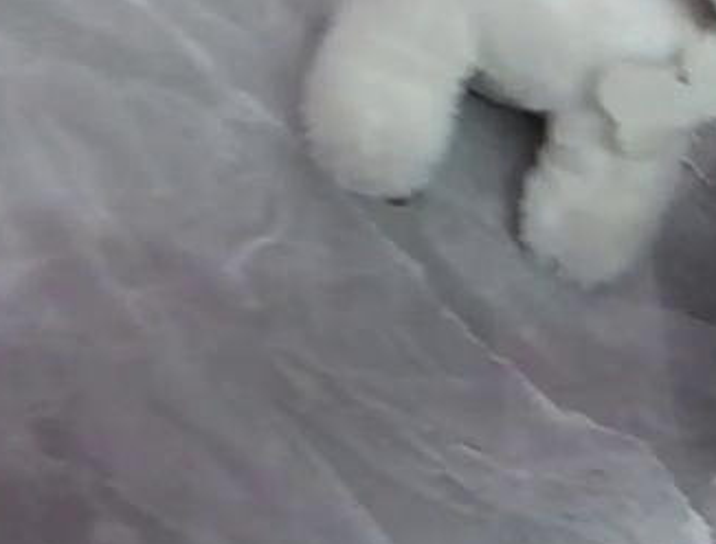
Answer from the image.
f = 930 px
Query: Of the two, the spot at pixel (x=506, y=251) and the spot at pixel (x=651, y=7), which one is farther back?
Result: The spot at pixel (x=506, y=251)
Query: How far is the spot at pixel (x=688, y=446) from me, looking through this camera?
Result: 11.9 inches
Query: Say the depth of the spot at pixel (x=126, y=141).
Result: 11.2 inches
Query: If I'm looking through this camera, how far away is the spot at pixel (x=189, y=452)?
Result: 9.4 inches
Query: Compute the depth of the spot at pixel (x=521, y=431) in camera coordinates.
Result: 11.0 inches
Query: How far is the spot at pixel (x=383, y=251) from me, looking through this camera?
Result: 11.7 inches
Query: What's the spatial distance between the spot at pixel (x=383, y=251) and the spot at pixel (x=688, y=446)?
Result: 5.0 inches
